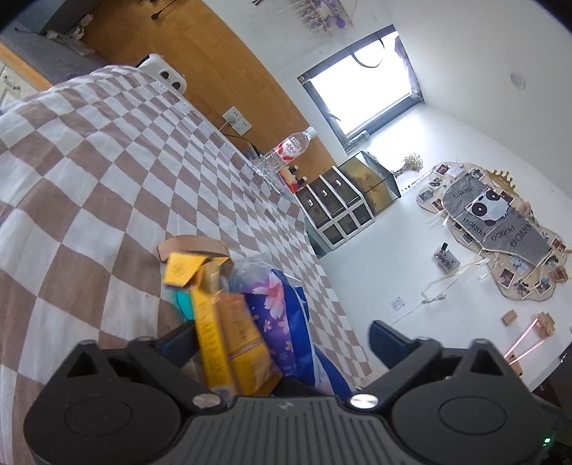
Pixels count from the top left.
From point (361, 116), how far is point (388, 216)? Report lengths in cm.
Answer: 80.7 cm.
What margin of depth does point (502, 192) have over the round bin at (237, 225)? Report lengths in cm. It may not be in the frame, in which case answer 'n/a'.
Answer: n/a
What's the camera depth reading for the checked tablecloth at (88, 178)? Report lengths in cm. It may not be in the frame, in which case answer 'n/a'.
Answer: 15.5 cm.
